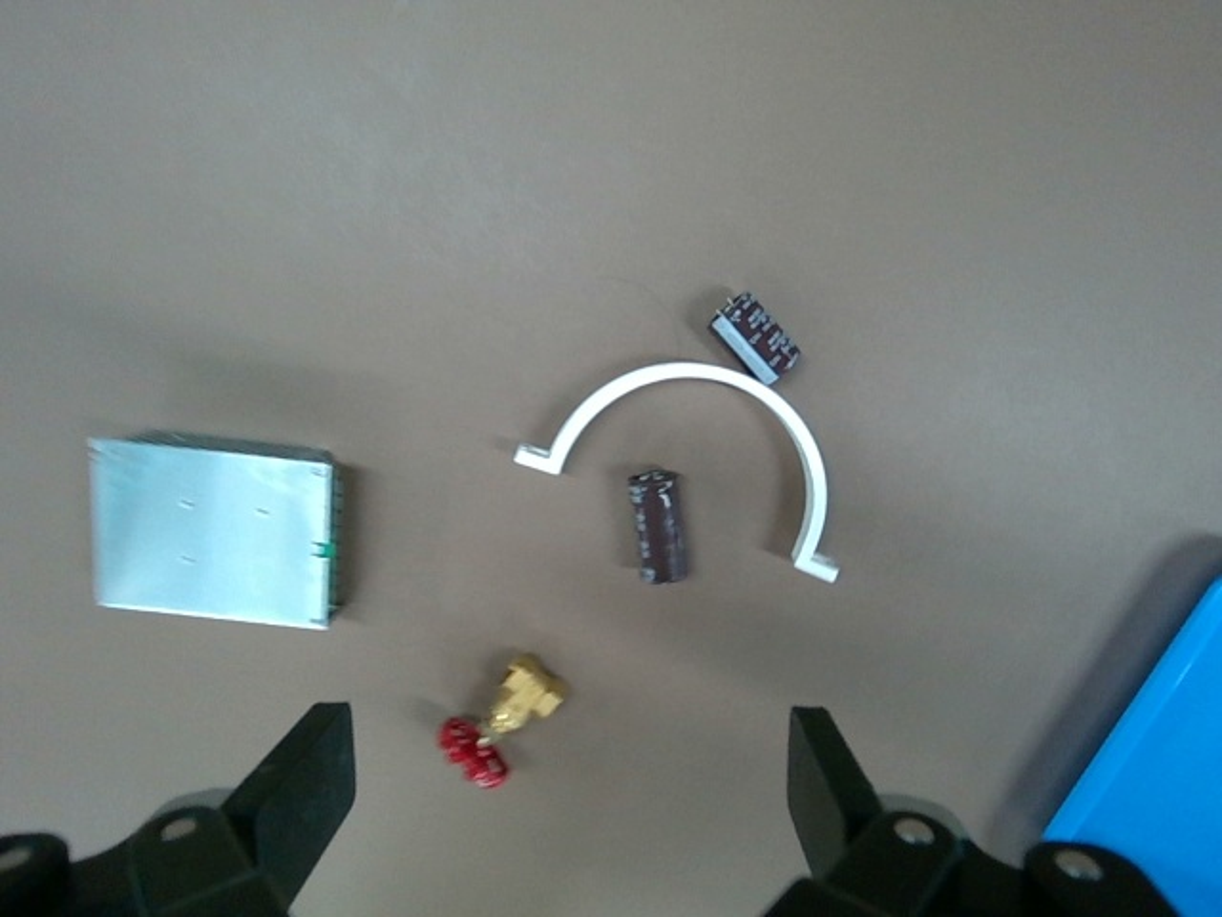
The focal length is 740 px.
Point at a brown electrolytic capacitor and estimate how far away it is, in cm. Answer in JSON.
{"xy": [652, 488], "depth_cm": 42.3}
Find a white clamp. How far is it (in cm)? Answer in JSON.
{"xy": [545, 459], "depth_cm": 41.5}
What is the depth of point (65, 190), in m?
0.407
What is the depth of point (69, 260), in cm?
41.5
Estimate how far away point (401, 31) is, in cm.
39.2
